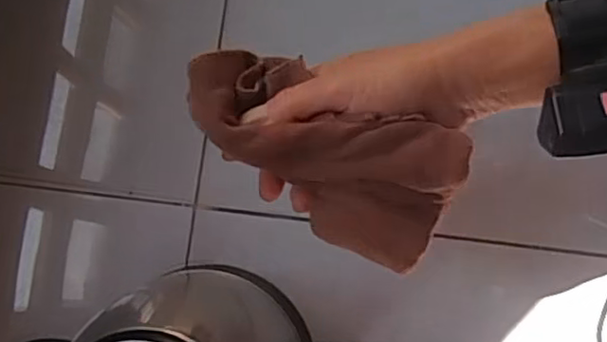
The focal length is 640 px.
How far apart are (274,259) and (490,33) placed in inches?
10.17

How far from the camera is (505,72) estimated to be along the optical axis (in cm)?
33.7

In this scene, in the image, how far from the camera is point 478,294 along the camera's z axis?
505 mm

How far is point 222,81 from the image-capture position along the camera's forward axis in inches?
13.78

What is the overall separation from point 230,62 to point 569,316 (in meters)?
0.334

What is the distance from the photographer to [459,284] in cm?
50.8

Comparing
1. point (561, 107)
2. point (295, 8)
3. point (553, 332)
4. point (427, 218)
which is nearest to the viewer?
point (561, 107)

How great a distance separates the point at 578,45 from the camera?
0.329 metres

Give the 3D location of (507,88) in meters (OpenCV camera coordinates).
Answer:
(0.110, -0.044, 0.342)

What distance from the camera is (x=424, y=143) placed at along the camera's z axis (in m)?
0.338

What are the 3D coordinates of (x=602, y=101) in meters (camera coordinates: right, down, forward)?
(0.147, -0.034, 0.313)

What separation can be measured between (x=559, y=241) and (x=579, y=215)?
2.7 cm

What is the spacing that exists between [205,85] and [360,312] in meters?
0.248

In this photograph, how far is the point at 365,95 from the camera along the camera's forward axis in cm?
34.0

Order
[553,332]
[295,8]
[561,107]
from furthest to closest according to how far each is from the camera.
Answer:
[295,8] > [553,332] > [561,107]

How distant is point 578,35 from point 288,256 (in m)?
0.279

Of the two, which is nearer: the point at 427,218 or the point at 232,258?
the point at 427,218

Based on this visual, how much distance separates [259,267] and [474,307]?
6.84 inches

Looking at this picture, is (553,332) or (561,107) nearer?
(561,107)

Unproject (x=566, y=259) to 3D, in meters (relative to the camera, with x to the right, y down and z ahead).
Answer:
(0.207, 0.070, 0.502)

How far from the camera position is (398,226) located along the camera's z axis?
14.10 inches

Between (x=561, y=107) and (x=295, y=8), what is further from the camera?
(x=295, y=8)

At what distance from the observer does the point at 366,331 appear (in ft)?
1.660
